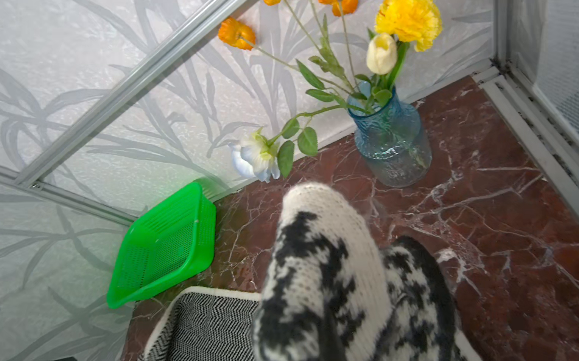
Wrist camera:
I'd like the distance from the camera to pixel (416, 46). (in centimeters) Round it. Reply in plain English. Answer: Pixel (416, 46) is at a depth of 28 centimeters.
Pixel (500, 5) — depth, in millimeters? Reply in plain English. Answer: The z-distance from the camera to pixel (500, 5) is 424 millimeters.
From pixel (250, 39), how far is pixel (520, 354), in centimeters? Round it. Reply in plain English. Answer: Between pixel (250, 39) and pixel (520, 354), the distance is 61 centimeters.
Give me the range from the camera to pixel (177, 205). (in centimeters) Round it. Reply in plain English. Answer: From where the picture was taken, pixel (177, 205) is about 87 centimeters away.
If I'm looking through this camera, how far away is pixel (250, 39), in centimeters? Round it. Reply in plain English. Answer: From where the picture was taken, pixel (250, 39) is about 48 centimeters away.
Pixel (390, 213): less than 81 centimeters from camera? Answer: Yes
